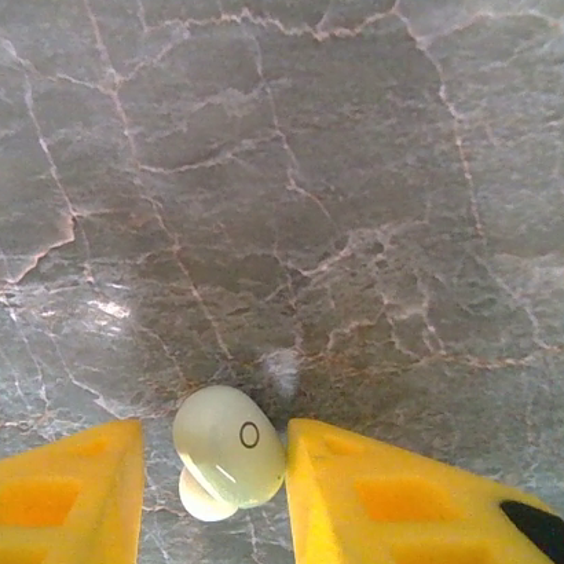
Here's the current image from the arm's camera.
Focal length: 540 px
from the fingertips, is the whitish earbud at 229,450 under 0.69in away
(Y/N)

Y.

